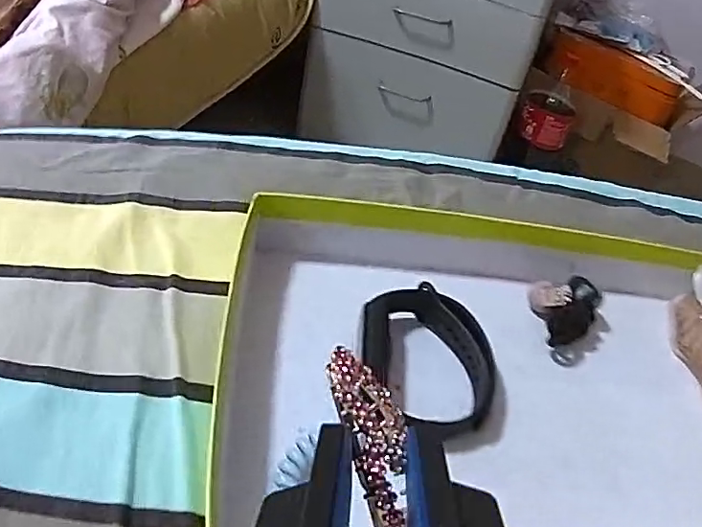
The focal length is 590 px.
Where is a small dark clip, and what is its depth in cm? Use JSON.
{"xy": [567, 310], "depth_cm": 25.7}
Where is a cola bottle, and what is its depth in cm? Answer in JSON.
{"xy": [545, 117], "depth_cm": 105.3}
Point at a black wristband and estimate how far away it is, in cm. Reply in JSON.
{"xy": [450, 338], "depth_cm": 24.3}
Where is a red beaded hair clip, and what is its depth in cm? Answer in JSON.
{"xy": [369, 424], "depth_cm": 13.0}
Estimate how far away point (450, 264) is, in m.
0.276
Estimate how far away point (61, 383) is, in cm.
20.1
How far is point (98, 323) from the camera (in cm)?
22.3
